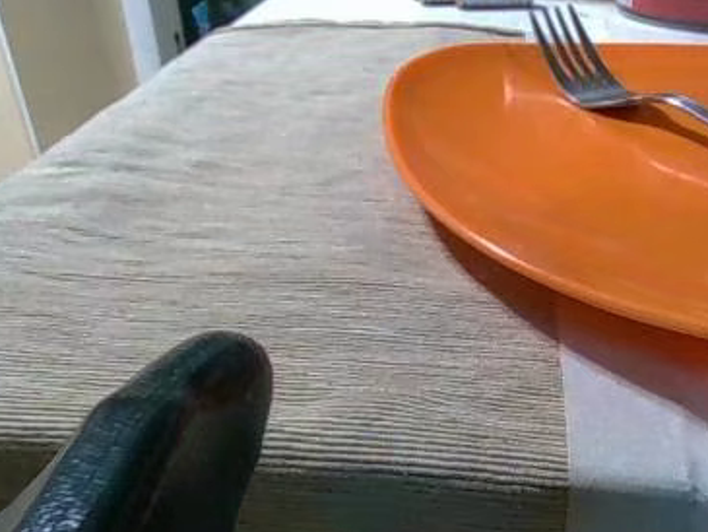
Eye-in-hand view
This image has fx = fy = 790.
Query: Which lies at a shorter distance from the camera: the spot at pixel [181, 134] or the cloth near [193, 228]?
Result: the cloth near [193, 228]
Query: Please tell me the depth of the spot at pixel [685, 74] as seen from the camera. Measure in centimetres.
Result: 29.3 cm
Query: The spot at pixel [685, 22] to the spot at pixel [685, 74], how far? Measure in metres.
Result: 0.129 m
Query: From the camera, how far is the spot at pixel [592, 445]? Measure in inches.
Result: 5.5 in
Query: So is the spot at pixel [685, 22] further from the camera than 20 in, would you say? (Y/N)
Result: N
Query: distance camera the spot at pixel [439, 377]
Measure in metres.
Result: 0.157 m
